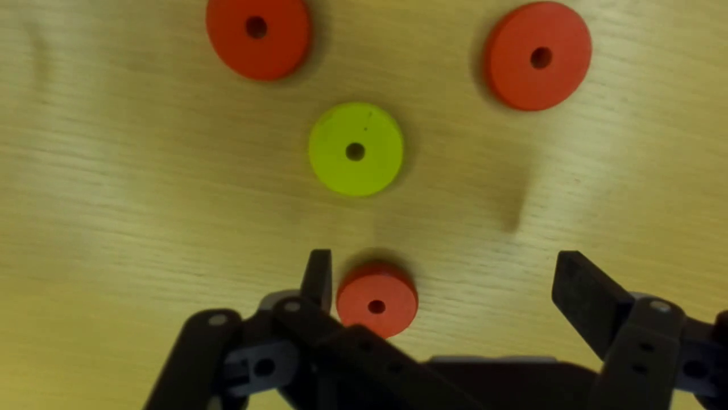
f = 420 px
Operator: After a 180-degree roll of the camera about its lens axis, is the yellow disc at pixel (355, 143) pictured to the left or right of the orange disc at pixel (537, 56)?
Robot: Right
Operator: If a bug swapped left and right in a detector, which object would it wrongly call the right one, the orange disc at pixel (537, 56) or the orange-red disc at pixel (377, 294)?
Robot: The orange-red disc
